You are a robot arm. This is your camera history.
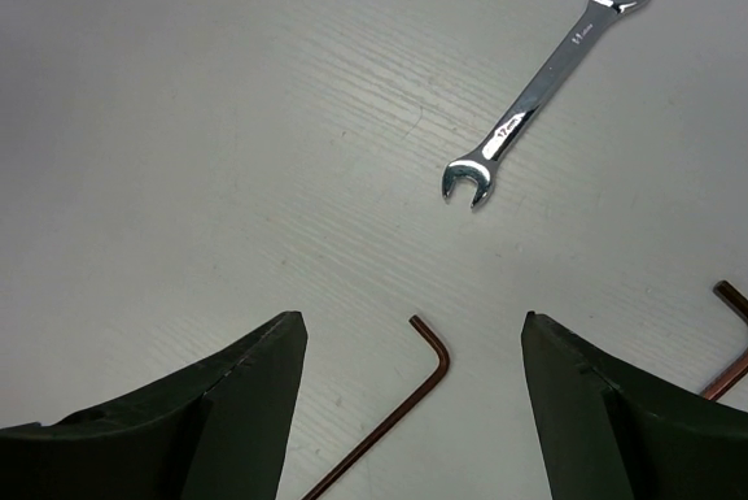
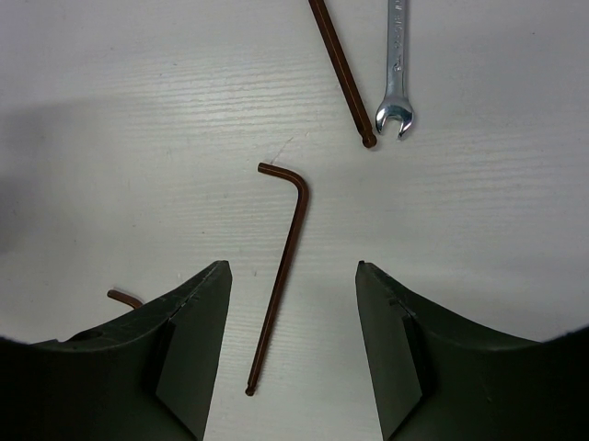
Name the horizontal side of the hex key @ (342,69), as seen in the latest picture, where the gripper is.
left
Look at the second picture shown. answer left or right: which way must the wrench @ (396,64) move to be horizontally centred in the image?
left
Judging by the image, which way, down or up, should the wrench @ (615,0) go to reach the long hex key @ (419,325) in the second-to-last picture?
down
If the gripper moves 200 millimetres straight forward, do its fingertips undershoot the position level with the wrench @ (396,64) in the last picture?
nope
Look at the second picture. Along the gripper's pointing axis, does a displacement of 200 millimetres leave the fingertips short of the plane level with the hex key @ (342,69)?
nope
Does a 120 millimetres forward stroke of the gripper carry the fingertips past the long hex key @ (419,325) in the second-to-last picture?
yep
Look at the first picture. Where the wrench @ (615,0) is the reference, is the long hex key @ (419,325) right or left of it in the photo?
left
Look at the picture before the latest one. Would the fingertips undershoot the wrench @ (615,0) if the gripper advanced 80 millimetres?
yep
